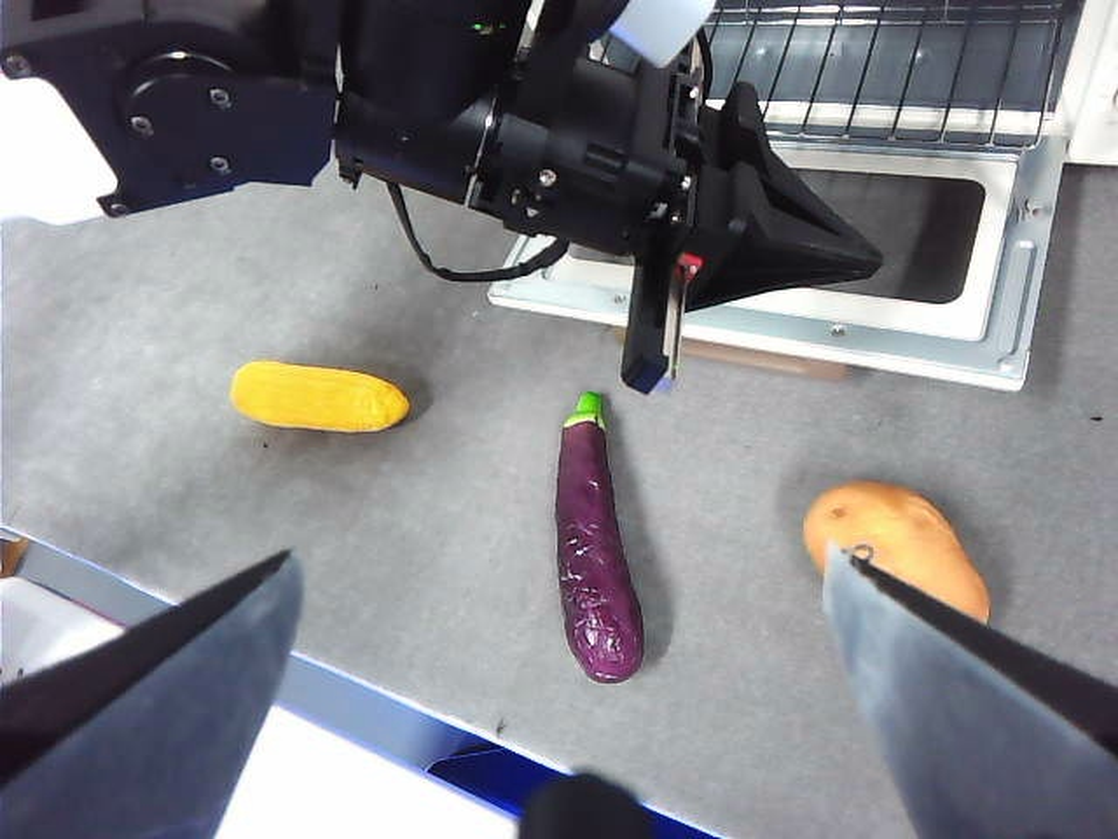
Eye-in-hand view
Starting a slow downward pan at the top of the picture, which would a viewer see before the other: the yellow corn cob or the brown potato?
=> the yellow corn cob
Which side edge of the frame is the brown potato closest to: left or right?
=> right
After a left-right flip of the image, is the dark-purple eggplant to the right or left of the brown potato?
=> right
Trimming the picture strip by strip from its top, does the dark-purple eggplant survive longer than the yellow corn cob?
=> yes
If the image were flipped left-to-right, on which side of the yellow corn cob would the dark-purple eggplant be, right or left?
=> left
